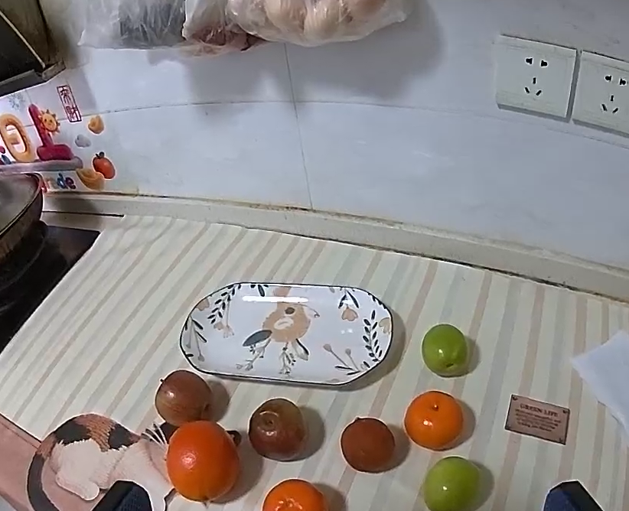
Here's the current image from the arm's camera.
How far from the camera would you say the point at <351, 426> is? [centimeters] 45.7 centimeters
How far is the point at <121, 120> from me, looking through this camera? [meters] 0.779 meters
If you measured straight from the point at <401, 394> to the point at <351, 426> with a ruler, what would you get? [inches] 3.7 inches
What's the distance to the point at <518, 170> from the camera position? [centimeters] 56.1 centimeters
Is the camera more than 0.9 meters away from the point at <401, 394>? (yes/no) No
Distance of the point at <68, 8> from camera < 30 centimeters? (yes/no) No
